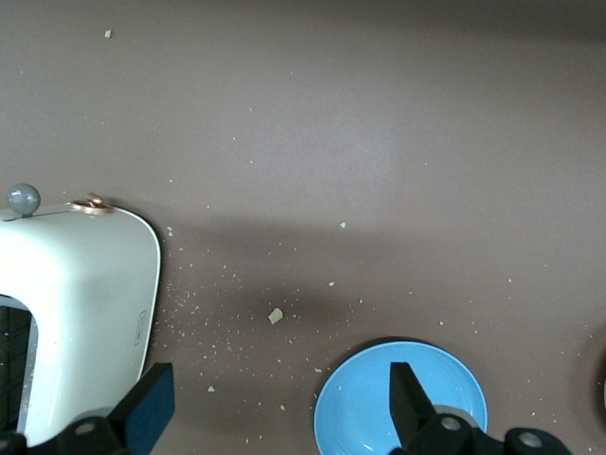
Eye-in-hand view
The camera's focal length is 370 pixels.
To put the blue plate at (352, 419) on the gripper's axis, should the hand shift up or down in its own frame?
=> down
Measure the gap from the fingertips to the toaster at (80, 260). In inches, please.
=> 8 inches
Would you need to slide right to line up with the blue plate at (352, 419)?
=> yes
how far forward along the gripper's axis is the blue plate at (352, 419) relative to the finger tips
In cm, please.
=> 26 centimetres
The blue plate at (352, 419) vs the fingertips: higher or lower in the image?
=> lower
